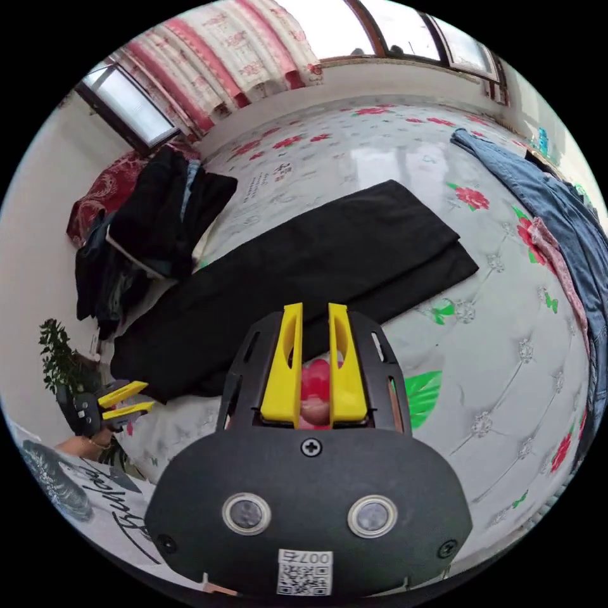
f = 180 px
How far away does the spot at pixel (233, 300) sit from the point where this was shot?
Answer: ~29.0 centimetres
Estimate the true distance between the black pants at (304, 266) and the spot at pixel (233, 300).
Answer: ~13.4 centimetres
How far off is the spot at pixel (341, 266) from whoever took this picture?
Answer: ~24.5 centimetres
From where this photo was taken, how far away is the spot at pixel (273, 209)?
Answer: ~37.4 centimetres
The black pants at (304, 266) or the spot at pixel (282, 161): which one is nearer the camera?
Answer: The black pants at (304, 266)
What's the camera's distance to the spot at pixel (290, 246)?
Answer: ~29.2 centimetres
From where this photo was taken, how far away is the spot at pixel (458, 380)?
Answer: ~14.6 centimetres
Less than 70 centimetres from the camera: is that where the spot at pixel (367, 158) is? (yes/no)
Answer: Yes
